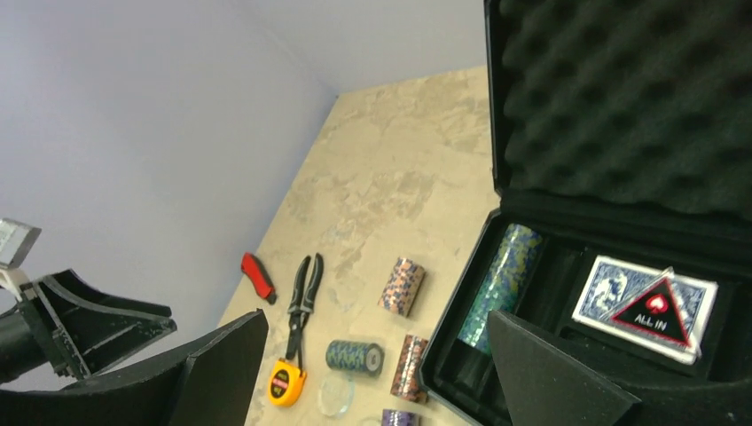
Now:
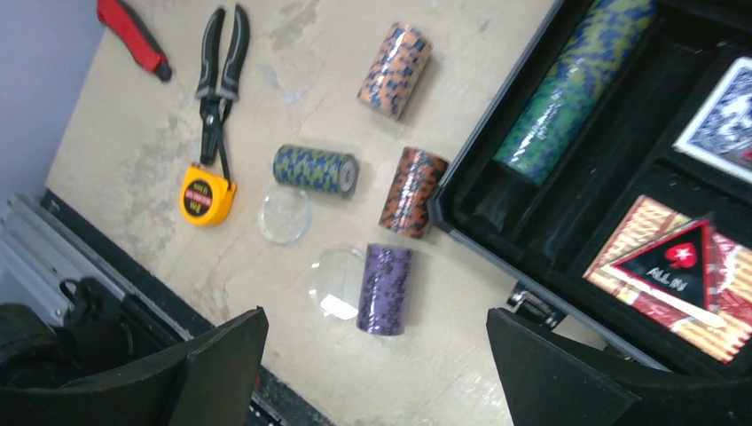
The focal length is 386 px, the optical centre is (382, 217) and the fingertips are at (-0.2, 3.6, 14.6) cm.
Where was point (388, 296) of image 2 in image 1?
out of view
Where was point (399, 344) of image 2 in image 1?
out of view
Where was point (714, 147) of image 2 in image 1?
[596, 315]
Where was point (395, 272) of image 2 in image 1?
out of view
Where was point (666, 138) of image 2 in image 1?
[566, 313]
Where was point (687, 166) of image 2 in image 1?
[585, 331]
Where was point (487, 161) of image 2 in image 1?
[454, 340]
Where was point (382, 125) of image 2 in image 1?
[398, 322]
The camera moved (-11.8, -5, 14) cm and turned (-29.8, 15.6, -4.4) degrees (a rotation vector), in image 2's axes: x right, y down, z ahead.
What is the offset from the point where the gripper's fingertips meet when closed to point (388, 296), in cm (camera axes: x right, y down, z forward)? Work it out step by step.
Same point in image 1: out of view, so can't triangulate
Depth by eye ~ 29.9 cm
Right of the camera = (x - centre x) * depth / focal length = (388 - 382) * 29.9 / 386 = 0.5 cm
Down from the camera = (y - centre y) * depth / focal length = (296 - 217) * 29.9 / 386 = 6.1 cm
Offset = (right, down, depth) - fingertips = (0.5, 6.1, 29.9) - (-0.2, 3.6, 14.6) = (0.7, 2.5, 15.3) cm
If I closed now, would that point be between the fingertips? no
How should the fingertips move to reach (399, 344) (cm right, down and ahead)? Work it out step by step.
Same point in image 1: out of view, so can't triangulate
Depth by eye ~ 33.1 cm
Right of the camera = (x - centre x) * depth / focal length = (399 - 382) * 33.1 / 386 = 1.5 cm
Down from the camera = (y - centre y) * depth / focal length = (344 - 217) * 33.1 / 386 = 10.9 cm
Offset = (right, down, depth) - fingertips = (1.5, 10.9, 33.1) - (-0.2, 3.6, 14.6) = (1.7, 7.3, 18.5) cm
If I closed now, would that point be between the fingertips? no
